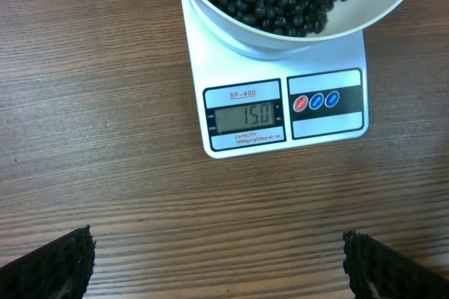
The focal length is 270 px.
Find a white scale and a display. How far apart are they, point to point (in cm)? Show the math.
White scale: at (288, 102), depth ≈ 23.7 cm
Display: at (249, 116), depth ≈ 23.6 cm
Difference across the image ≈ 3.6 cm
Depth difference = 23.7 − 23.6 = 0.1 cm
Straight-line distance = √(difference across the image² + depth difference²) = √(3.6² + 0.1²) = 3.6 cm
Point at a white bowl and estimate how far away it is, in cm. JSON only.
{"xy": [354, 13], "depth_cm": 18.9}
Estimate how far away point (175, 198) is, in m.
0.257
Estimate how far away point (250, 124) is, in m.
0.238
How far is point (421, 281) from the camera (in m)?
0.064
